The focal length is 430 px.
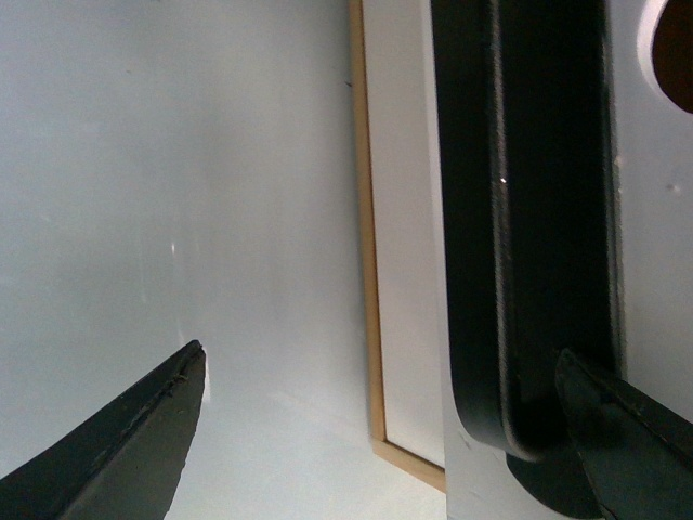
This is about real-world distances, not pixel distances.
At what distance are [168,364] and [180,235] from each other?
0.401ft

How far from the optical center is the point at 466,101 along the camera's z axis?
88 mm

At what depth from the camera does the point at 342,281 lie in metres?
0.256

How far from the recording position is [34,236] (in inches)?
6.49

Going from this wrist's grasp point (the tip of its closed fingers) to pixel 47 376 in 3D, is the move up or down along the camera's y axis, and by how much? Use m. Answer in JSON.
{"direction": "down", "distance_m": 0.021}

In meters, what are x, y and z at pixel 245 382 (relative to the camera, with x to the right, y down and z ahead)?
(-0.052, 0.060, 0.220)

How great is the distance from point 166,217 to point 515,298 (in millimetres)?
161

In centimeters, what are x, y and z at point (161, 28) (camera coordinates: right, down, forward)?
(-8.3, -10.6, 19.1)

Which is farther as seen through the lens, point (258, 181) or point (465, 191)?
point (258, 181)

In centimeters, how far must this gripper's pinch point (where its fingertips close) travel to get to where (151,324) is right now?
13.2

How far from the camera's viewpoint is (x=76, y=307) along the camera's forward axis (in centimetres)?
17.4

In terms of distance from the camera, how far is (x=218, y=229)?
20.9cm

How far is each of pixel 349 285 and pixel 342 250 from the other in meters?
0.021

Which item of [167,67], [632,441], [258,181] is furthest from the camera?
[258,181]

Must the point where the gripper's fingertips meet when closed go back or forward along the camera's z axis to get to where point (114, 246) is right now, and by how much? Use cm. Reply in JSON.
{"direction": "forward", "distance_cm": 8.2}

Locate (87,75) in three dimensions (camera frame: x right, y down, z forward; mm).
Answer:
(-106, -78, 174)

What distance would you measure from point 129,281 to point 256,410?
0.300 feet

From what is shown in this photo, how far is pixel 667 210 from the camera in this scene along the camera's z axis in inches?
3.36

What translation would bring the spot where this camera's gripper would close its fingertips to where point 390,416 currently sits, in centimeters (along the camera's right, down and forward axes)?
(1.8, 6.8, 15.6)

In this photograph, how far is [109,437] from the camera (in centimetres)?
6.8

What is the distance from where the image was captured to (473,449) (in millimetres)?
111

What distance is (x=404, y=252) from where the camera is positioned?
234 mm

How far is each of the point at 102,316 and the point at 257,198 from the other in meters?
0.090

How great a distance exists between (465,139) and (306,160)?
16.1 cm

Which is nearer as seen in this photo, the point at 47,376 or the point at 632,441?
the point at 632,441

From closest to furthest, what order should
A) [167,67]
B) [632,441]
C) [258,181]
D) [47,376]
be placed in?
[632,441] → [47,376] → [167,67] → [258,181]

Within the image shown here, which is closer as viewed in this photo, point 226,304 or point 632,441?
point 632,441
